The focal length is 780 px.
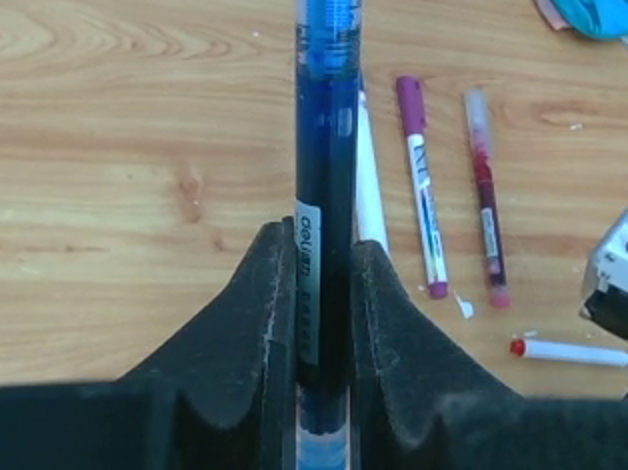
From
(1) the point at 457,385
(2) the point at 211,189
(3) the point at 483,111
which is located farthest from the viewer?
(3) the point at 483,111

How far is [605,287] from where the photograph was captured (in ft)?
0.933

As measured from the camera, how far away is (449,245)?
1.517ft

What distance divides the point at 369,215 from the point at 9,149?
19.7cm

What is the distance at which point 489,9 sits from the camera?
534mm

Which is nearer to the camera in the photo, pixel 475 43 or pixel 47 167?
pixel 47 167

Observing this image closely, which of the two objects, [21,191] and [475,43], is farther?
[475,43]

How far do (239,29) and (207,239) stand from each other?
0.455 ft

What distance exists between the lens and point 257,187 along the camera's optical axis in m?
0.442

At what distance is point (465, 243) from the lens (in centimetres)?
46.6

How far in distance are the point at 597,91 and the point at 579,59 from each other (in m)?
0.027

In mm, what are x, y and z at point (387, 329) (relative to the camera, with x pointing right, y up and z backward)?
(9, -11, -98)

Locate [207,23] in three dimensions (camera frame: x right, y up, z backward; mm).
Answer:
(-66, 130, -470)

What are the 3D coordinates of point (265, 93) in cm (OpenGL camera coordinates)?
(-2.9, 8.5, -46.4)

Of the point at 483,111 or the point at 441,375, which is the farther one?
the point at 483,111

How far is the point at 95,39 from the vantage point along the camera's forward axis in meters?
0.447

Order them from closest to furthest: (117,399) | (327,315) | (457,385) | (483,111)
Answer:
1. (117,399)
2. (457,385)
3. (327,315)
4. (483,111)

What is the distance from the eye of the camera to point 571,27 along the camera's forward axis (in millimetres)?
546

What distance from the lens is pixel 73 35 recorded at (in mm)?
444

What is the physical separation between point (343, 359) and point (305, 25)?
0.157ft

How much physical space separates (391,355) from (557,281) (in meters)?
0.408

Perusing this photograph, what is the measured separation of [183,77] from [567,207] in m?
0.252

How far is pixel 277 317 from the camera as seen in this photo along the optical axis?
4.01 inches
